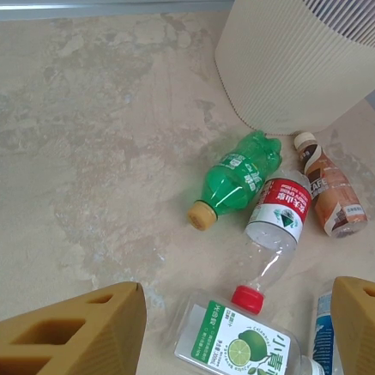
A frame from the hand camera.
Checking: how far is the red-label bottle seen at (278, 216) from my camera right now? 375 millimeters
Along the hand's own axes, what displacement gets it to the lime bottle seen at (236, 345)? right 2 millimeters, down 209 millimeters and forward 138 millimeters
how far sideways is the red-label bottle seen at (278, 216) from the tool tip right 49 millimeters
